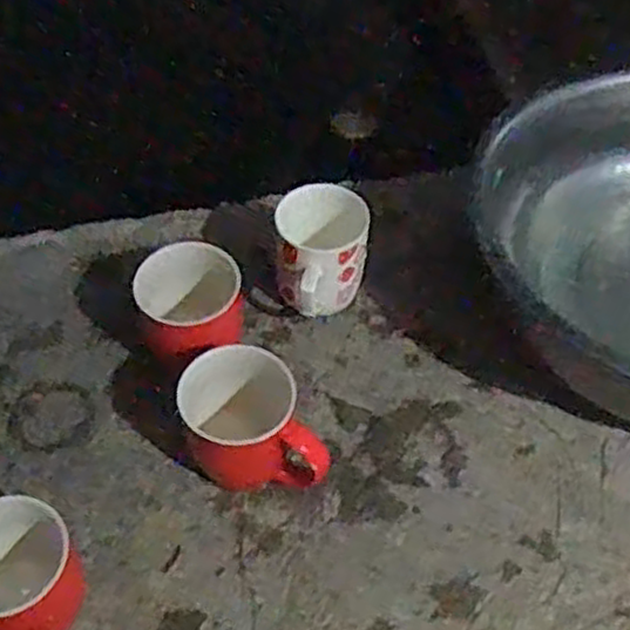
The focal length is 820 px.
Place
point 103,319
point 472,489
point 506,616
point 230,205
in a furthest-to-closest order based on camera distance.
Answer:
point 230,205, point 103,319, point 472,489, point 506,616

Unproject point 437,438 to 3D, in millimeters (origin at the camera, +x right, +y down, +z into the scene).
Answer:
(93, 96, 629)

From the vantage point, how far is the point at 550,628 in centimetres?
52.9

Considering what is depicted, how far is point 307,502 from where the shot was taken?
58.6cm

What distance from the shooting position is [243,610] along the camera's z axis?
53.8 cm

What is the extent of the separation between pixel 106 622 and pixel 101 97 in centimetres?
45.4

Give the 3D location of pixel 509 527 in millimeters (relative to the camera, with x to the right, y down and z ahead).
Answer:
(138, 152, 578)

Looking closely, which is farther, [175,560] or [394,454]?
[394,454]

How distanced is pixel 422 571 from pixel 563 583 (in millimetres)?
94

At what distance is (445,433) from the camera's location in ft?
2.071

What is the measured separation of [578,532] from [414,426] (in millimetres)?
140

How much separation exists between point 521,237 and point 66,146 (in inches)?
15.92

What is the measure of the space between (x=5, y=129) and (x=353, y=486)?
421 millimetres

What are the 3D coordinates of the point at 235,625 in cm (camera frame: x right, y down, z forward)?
(-5.4, 21.2, 53.2)

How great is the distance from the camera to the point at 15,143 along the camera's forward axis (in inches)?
28.13

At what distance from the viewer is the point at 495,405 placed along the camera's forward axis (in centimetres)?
65.1

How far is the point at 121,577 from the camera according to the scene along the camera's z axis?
0.549m

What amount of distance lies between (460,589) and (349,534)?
84mm

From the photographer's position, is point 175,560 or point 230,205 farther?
point 230,205

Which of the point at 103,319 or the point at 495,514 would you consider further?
the point at 103,319

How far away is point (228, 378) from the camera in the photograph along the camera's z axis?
1.955 feet

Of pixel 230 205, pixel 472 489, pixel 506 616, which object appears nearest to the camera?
pixel 506 616

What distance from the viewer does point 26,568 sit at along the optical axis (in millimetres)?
546
